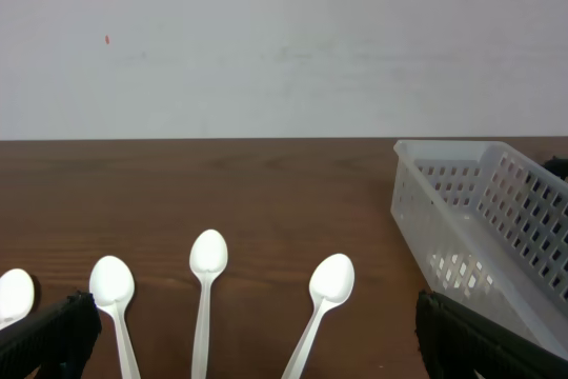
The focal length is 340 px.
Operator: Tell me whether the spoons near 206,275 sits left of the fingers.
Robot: yes
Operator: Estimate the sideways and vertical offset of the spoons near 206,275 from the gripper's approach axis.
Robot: 43 millimetres to the left / 141 millimetres down
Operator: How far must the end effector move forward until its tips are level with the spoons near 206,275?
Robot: around 183 millimetres
